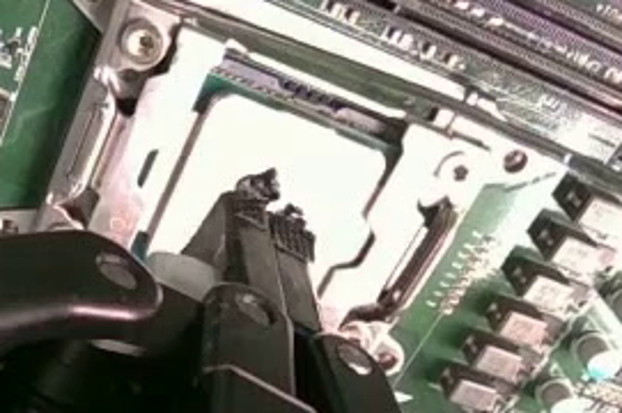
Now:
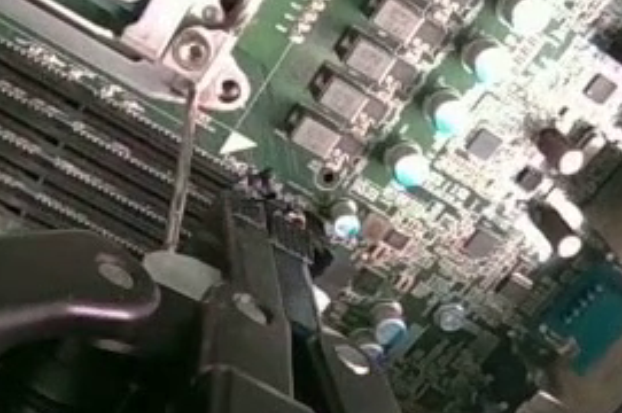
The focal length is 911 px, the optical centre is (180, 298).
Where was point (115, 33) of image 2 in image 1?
hidden
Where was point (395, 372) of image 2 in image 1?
out of view
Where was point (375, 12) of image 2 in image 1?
[522, 286]
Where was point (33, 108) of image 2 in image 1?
hidden
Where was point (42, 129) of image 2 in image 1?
out of view
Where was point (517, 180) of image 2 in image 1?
out of view
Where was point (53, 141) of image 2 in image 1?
out of view
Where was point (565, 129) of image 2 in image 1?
out of view
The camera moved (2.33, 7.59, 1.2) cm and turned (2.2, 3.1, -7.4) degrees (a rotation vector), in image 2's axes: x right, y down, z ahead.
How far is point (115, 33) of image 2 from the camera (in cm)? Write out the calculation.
Match in image 1: hidden, so can't triangulate
Estimated depth ≈ 19.8 cm
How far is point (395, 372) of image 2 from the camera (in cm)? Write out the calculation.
Match in image 1: out of view, so can't triangulate
Estimated depth ≈ 24.6 cm
